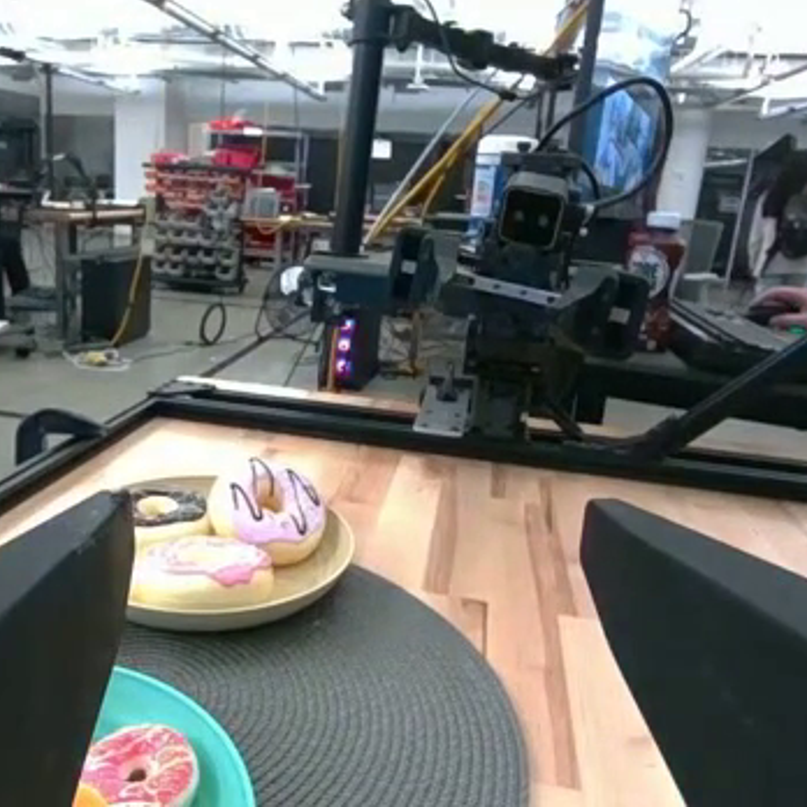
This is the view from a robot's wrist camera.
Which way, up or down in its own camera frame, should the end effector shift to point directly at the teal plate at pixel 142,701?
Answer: down
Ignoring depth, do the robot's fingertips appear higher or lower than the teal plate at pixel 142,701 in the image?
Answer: higher
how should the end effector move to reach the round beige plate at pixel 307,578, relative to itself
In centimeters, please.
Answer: 0.8 centimetres left, 18.2 centimetres down, 26.0 centimetres forward
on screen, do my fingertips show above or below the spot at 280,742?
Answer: above
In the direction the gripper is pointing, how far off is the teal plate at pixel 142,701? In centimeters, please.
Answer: 15.7 centimetres
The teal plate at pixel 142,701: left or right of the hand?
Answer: left
